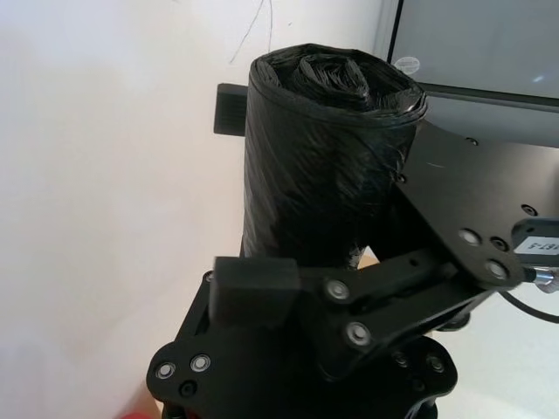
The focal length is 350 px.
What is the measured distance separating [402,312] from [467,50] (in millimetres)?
1225

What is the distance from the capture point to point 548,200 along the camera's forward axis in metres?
0.106

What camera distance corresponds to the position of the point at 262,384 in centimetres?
10.5

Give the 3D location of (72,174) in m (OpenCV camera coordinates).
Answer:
(-0.118, -0.021, 0.194)

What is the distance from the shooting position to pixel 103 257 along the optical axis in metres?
0.232

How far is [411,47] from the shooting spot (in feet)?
3.619

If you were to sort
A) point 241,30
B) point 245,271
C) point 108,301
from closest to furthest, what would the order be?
point 245,271, point 108,301, point 241,30

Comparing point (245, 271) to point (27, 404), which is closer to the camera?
point (245, 271)

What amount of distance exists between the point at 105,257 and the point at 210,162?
0.131 metres

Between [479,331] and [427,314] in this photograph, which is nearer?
[427,314]

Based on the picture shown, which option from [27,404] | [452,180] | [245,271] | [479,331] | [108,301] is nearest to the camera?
[245,271]

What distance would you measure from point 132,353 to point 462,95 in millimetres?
1267

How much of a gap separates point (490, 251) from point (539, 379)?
586mm

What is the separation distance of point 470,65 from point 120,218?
119.4 centimetres

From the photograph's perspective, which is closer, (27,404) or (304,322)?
(304,322)

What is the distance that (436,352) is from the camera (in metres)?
0.114

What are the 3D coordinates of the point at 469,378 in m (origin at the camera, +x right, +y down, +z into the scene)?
(0.281, 0.248, 0.501)

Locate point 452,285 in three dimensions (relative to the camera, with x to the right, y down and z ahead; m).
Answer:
(0.048, 0.021, 0.094)

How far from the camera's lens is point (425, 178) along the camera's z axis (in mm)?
120

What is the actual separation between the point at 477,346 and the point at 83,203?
1.958 feet

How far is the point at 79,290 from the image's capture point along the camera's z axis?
0.219m

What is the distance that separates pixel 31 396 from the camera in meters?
0.206

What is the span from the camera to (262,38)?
34.3 cm
